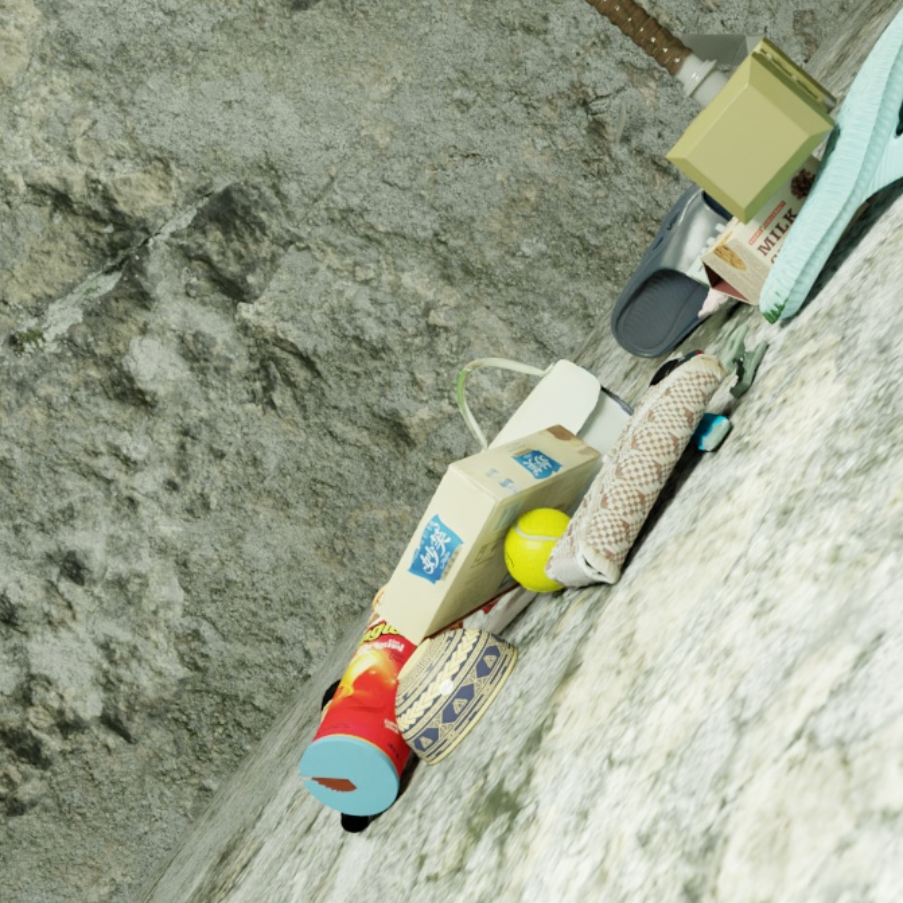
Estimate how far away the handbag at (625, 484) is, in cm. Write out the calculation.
Edge pixels: (696, 355), (573, 587)
True size parallel to the image plane ≈ 19.5 cm
Apparent size = √((696 - 573)² + (587 - 355)²) = 263 px
Focal length ≈ 1230 px
Distance = focal length · true size / apparent size = 1230 · 19.5 / 263 = 91.2 cm
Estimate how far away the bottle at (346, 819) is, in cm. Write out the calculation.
Edge pixels: (326, 689), (359, 833)
True size parallel to the image plane ≈ 13.0 cm
Apparent size = √((359 - 326)² + (833 - 689)²) = 148 px
Distance = focal length · true size / apparent size = 1230 · 13.0 / 148 = 108.0 cm
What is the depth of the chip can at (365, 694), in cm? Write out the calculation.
Edge pixels: (406, 637), (333, 809)
True size parallel to the image plane ≈ 16.1 cm
Apparent size = √((406 - 333)² + (809 - 637)²) = 187 px
Distance = focal length · true size / apparent size = 1230 · 16.1 / 187 = 105.9 cm
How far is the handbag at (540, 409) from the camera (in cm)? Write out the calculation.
Edge pixels: (454, 397), (631, 415)
True size parallel to the image plane ≈ 17.4 cm
Apparent size = √((631 - 454)² + (415 - 397)²) = 178 px
Distance = focal length · true size / apparent size = 1230 · 17.4 / 178 = 120.2 cm
